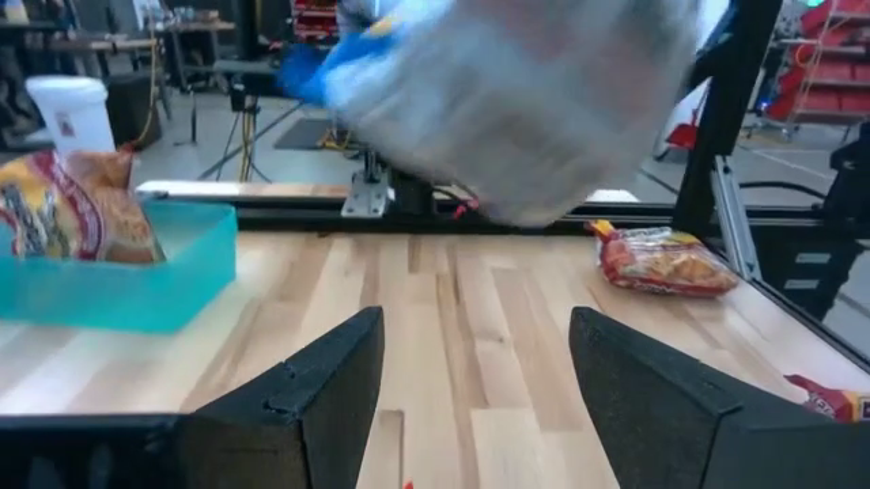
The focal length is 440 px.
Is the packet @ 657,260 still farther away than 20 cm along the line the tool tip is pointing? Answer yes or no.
yes
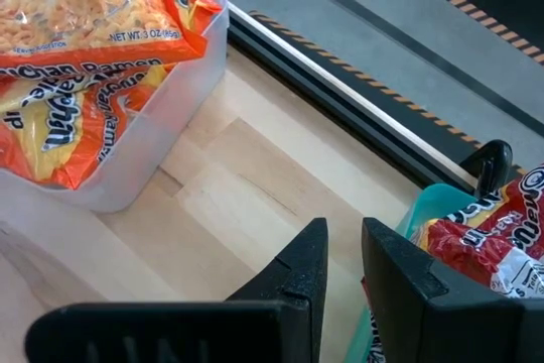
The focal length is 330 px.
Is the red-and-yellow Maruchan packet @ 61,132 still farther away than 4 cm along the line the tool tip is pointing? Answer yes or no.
yes
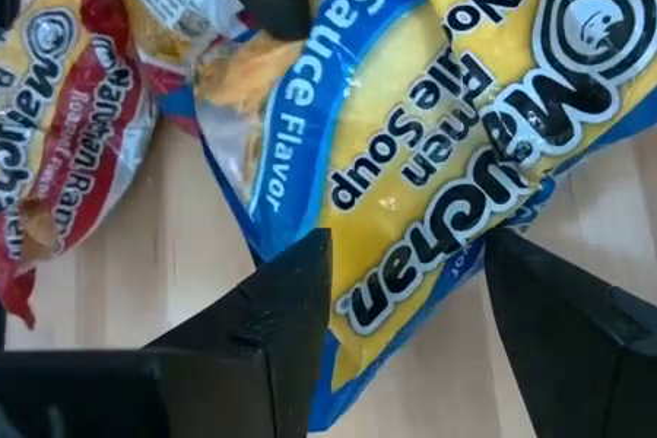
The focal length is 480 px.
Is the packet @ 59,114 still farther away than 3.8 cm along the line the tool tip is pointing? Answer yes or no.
yes
